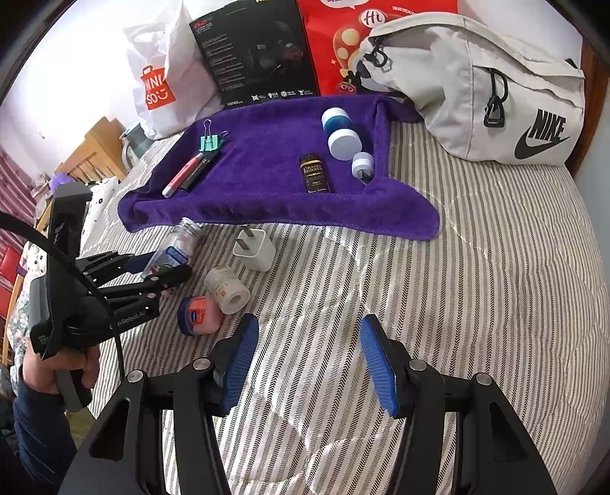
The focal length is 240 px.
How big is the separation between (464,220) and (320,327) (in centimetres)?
16.9

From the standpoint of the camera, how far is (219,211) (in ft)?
0.739

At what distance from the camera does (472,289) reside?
0.525ft

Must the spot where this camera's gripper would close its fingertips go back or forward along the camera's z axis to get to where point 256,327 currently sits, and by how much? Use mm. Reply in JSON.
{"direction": "back", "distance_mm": 19}

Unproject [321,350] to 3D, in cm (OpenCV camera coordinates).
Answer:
(0.9, 6.8, 16.5)

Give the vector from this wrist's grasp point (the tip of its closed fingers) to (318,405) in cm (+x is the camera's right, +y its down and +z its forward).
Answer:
(0.5, 6.9, 1.6)

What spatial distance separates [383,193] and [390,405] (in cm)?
14.9

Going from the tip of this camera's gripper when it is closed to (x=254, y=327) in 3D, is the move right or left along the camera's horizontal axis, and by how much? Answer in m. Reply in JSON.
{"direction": "left", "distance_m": 0.028}

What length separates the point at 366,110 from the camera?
26.9 cm

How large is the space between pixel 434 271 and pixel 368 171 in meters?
0.114

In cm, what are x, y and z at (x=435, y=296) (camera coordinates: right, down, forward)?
(10.0, 2.9, 16.6)

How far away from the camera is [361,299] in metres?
0.179

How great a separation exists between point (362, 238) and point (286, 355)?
11.7 centimetres

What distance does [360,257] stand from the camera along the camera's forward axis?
19.5 centimetres

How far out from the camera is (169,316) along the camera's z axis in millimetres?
204

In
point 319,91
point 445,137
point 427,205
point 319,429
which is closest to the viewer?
point 319,429

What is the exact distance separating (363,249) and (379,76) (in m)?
0.221

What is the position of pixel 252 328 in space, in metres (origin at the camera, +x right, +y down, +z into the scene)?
(-0.027, 0.033, 0.106)

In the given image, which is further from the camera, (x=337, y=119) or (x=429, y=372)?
(x=337, y=119)

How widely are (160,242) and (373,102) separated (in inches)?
13.21

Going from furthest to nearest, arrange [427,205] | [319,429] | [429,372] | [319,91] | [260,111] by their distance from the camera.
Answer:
[319,91]
[260,111]
[427,205]
[319,429]
[429,372]

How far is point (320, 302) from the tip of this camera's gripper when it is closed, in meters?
0.055

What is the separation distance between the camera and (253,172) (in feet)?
0.895

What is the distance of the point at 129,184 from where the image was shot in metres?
0.383

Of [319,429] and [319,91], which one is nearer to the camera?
[319,429]

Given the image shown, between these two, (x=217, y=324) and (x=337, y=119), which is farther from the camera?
(x=337, y=119)

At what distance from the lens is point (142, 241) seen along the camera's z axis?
0.891 ft
